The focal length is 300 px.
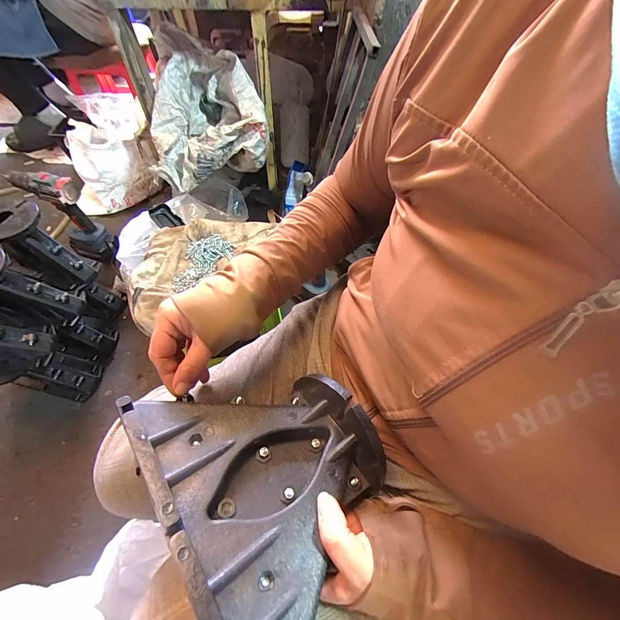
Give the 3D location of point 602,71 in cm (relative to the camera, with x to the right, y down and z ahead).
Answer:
(10.4, -8.5, 10.9)

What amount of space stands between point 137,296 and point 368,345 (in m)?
0.44

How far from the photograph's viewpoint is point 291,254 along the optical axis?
313 mm

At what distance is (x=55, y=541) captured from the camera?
23.03 inches

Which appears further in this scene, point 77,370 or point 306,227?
point 77,370

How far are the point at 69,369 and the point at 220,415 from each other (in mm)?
631

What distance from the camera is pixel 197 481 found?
0.22 meters

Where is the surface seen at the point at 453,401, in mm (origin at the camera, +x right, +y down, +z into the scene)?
(84, 54, 179)

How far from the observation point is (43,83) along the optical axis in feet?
3.67

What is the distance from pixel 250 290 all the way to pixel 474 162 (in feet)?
0.62

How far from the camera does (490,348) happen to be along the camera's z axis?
16.1cm

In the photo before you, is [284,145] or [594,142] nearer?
[594,142]

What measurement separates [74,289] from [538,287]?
32.94 inches

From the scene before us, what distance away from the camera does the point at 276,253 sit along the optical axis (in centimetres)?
29.9

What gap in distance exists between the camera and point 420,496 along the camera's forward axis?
26.7 cm

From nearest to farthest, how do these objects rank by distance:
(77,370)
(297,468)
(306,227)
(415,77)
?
(415,77) < (297,468) < (306,227) < (77,370)

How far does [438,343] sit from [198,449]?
19.3 cm

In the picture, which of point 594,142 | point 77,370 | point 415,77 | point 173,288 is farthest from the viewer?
point 77,370

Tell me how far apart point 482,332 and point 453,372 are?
0.03 meters

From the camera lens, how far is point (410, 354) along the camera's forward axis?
199 mm

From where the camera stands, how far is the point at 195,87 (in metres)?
0.80

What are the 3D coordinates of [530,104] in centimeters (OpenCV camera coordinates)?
(9.2, -8.6, 12.7)
